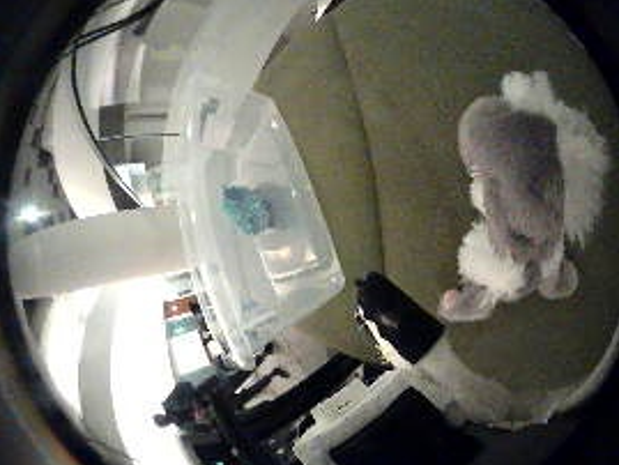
less depth (the spot at <231, 367> vs the spot at <258, 311>) ... The spot at <258, 311>
which farther the spot at <295, 100> vs the spot at <297, 279> ... The spot at <295, 100>
depth at the spot at <373, 249> ... 22 cm
the spot at <314, 238> camera range ... 24 cm
